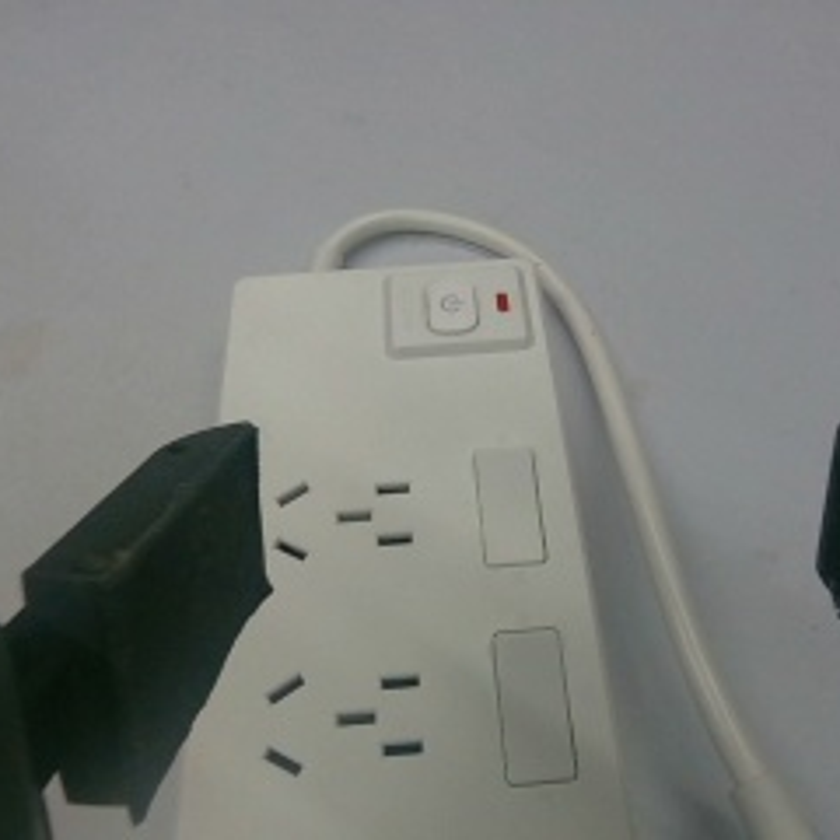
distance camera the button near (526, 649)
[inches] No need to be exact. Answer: 6in.
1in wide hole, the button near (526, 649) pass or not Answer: Yes.
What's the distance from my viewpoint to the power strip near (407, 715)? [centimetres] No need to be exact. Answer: 15cm.
